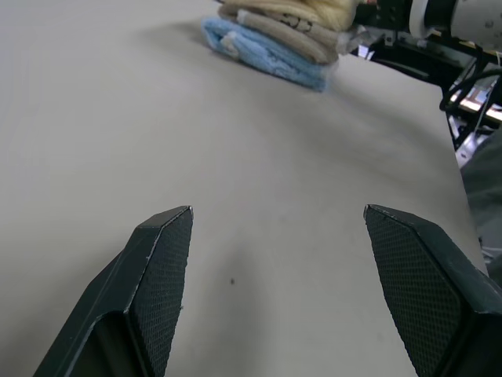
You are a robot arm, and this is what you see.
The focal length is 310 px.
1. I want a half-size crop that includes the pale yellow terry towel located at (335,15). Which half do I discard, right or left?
left
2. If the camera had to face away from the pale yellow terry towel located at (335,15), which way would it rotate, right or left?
left
